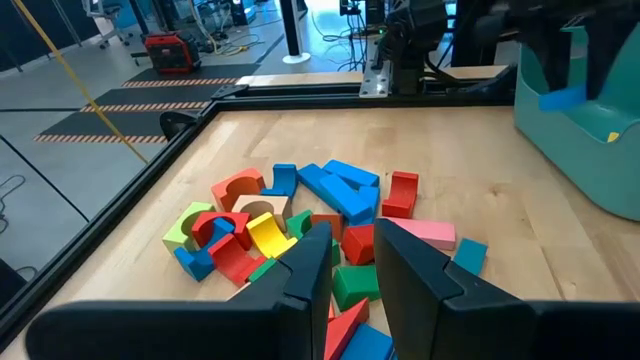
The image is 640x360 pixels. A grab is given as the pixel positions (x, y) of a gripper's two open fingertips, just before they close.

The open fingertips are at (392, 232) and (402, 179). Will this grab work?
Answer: Yes

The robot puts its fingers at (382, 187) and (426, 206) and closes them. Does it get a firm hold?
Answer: Yes

